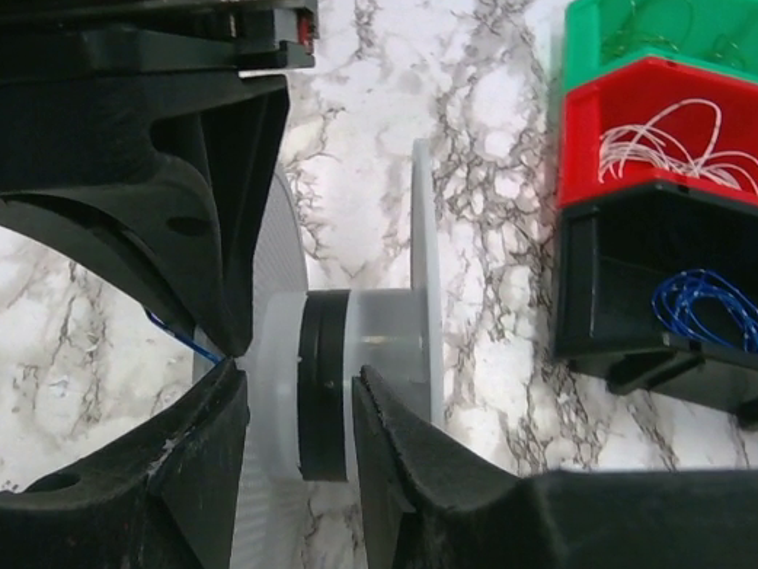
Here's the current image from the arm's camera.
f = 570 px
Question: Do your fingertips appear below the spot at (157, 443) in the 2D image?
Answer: No.

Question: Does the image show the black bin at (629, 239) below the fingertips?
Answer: No.

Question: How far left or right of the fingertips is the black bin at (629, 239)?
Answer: Roughly 22.8 cm to the right.

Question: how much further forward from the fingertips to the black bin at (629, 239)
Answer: It's 21.3 cm.

